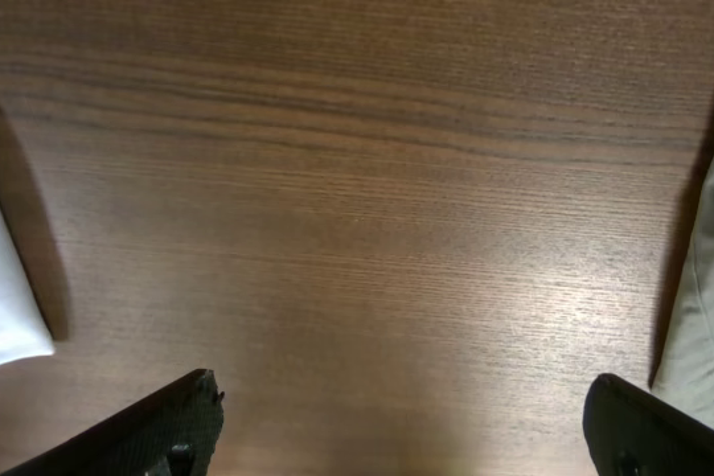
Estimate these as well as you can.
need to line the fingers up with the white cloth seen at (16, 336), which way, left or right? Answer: Left.
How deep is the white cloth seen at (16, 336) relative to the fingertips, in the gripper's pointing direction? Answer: Approximately 154mm.
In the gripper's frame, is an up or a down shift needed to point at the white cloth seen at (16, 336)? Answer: Down.
